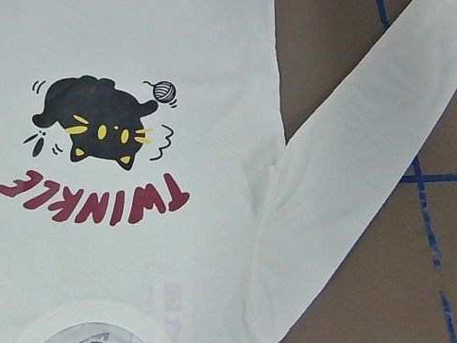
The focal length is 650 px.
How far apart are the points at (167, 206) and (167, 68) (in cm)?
19.3
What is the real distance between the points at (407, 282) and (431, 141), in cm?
19.6
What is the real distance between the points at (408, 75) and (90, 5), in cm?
46.2
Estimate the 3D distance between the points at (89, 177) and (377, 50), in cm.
44.5
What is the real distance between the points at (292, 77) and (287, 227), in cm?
21.7
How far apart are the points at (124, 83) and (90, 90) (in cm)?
4.7
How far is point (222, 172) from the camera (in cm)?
84.0
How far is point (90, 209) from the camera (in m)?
0.81
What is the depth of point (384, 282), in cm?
79.5
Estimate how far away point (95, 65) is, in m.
0.89
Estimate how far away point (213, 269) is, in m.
0.79
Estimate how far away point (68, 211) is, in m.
0.81
